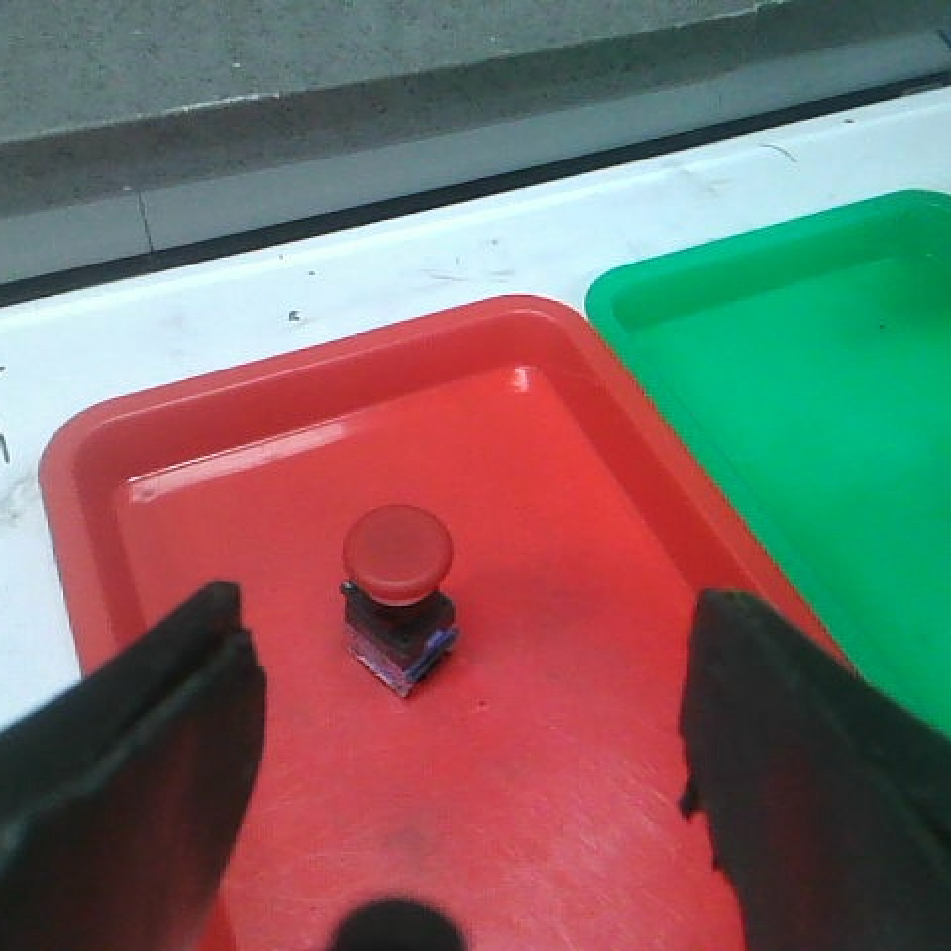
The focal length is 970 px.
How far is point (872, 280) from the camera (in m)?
0.566
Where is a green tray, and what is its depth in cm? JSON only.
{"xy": [886, 377], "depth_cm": 51.3}
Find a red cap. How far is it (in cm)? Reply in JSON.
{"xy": [397, 553], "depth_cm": 33.3}
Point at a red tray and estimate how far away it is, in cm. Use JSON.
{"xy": [504, 797], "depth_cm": 35.6}
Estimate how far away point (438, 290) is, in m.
0.543
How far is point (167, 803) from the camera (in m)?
0.086
